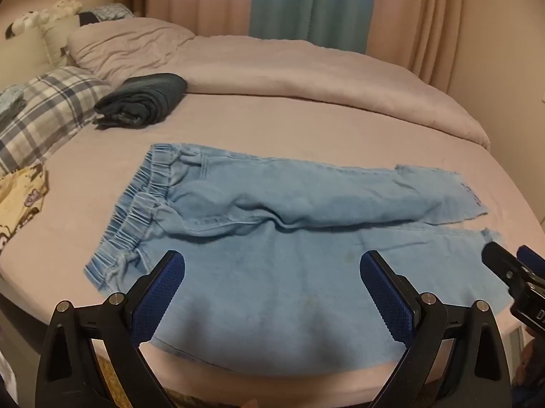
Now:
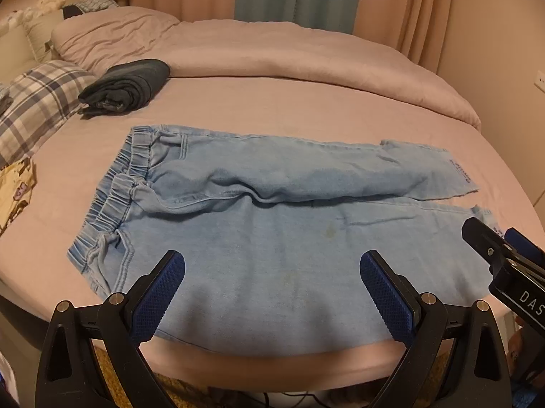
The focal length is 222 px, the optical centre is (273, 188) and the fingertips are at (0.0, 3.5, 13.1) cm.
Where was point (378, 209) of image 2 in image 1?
[394, 234]
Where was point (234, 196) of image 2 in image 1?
[258, 221]
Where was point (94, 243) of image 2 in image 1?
[114, 262]
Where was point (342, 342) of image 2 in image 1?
[359, 363]
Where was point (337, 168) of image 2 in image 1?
[357, 195]
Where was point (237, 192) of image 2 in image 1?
[261, 217]
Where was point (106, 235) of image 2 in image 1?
[126, 254]
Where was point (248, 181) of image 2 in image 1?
[273, 207]
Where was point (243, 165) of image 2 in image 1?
[266, 190]
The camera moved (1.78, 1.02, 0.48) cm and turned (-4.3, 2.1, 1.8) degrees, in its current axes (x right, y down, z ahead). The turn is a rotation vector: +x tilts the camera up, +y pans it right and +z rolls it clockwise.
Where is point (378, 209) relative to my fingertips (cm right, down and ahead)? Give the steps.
In image 1: (394, 234)
Lens distortion: too large to triangulate
Depth ≈ 26.7 cm
Right of the camera ≈ 13.8 cm
Down from the camera ≈ 2.8 cm
From the fingertips = (right, down, depth) - fingertips = (13.8, 2.8, 26.7) - (0.0, 3.5, 13.1) = (13.8, -0.7, 13.6) cm
Between the fingers? no
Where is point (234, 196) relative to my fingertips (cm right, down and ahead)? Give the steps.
In image 1: (258, 221)
Lens distortion: small
Without the rotation = (258, 221) rotated by (4.3, -2.1, -1.8) degrees = (251, 205)
Disparity in x = 251 - 234 = 17 px
Pixels from centre = 251 - 273 = -22 px
Depth = (focal length * move right - pixels from centre * move ahead) / disparity = (222 * 1.78 - (-22) * 0.48) / 17 = (395.16 - (-10.56)) / 17 = 405.72 / 17 = 23.9 cm
Right of the camera = (x - centre x) * depth / focal length = (234 - 273) * 23.9 / 222 = -4.2 cm
Down from the camera = (y - centre y) * depth / focal length = (196 - 188) * 23.9 / 222 = 0.9 cm
From the fingertips = (right, down, depth) - fingertips = (-4.2, 0.9, 23.9) - (0.0, 3.5, 13.1) = (-4.2, -2.6, 10.8) cm
Between the fingers? no
